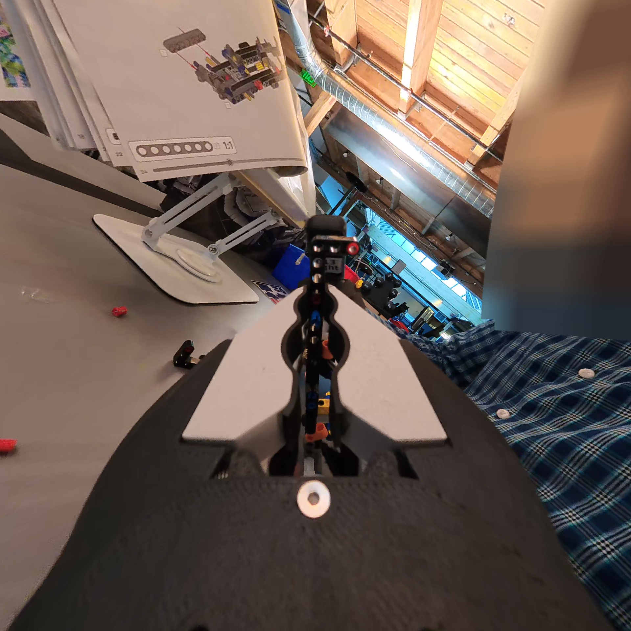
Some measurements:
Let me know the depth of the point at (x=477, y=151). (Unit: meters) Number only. 3.45
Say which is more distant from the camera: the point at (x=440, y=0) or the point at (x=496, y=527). point at (x=440, y=0)
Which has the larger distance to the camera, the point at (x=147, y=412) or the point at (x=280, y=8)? point at (x=280, y=8)
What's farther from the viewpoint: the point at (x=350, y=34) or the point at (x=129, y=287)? point at (x=350, y=34)
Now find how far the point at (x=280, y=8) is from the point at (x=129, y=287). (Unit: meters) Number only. 4.69
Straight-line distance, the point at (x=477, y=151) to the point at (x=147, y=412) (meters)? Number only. 4.55
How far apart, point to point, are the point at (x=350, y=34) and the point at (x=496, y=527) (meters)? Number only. 5.40
